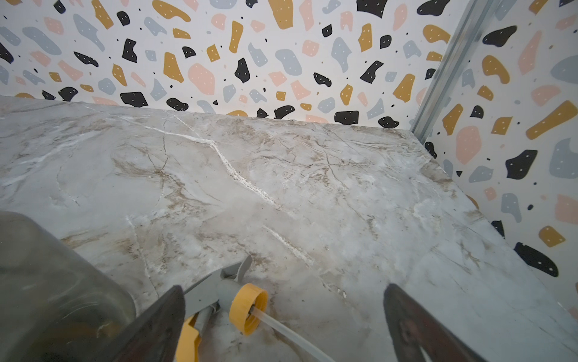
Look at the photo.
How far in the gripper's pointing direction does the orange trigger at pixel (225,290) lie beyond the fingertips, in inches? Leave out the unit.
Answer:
1.8
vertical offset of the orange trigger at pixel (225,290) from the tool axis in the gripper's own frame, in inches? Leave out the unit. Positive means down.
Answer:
2.4
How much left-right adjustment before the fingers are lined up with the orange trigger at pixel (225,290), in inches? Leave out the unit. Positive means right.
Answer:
-1.9
